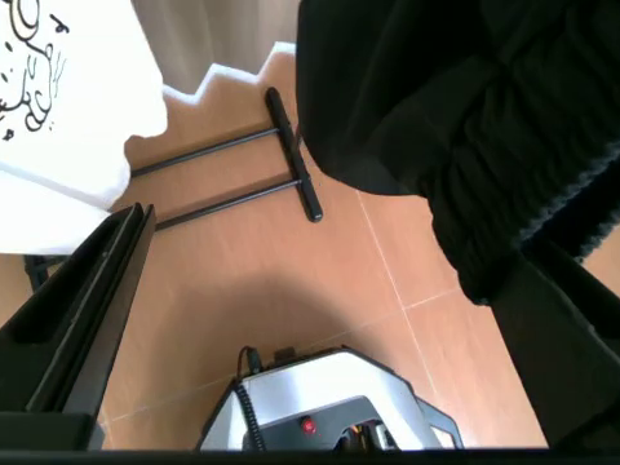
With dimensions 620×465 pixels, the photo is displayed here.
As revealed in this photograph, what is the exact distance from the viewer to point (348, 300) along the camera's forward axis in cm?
114.4

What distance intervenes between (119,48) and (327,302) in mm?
784

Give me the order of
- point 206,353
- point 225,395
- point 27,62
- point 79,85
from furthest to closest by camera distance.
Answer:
point 206,353, point 225,395, point 79,85, point 27,62

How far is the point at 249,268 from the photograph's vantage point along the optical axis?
3.670 feet

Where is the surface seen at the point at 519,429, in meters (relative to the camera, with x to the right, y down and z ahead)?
(0.556, 0.521, 1.147)

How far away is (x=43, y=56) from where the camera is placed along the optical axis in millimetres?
473

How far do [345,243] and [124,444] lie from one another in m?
0.766

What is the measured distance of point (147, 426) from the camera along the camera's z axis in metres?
1.021

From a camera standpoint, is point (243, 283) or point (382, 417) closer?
point (382, 417)

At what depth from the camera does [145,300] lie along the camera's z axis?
1070 millimetres

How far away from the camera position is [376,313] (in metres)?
1.150

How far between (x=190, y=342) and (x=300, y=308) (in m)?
0.300

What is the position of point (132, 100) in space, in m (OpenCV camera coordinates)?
(-0.287, -0.217, 0.667)

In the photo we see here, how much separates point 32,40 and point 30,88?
0.172 ft

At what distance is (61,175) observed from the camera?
21.97 inches

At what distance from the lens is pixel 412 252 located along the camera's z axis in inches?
46.78

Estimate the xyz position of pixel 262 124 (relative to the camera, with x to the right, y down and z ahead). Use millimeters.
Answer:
(-127, -303, 1176)

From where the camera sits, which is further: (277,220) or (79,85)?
(277,220)

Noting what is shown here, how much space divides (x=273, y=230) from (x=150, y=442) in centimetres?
62.2

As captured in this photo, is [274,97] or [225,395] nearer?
[225,395]

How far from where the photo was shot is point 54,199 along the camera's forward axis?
0.513 metres

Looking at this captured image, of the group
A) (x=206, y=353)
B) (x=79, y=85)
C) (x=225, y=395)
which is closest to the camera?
(x=79, y=85)

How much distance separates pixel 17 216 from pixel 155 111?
0.368 meters
